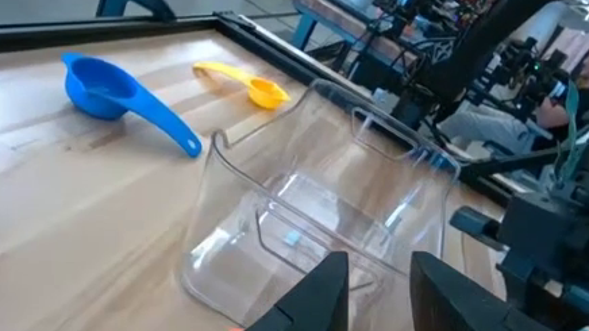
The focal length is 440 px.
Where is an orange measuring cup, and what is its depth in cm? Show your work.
Pixel: (268, 96)
Endpoints: (203, 62), (283, 102)
Size in pixels = √((283 - 203)² + (102 - 62)²) = 89 px
True size ≈ 12.1 cm
Depth = focal length × true size / size in pixels = 440 × 12.1 / 89 = 59.8 cm
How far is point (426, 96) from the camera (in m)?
0.724
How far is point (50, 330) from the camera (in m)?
0.229
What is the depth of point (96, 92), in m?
0.371
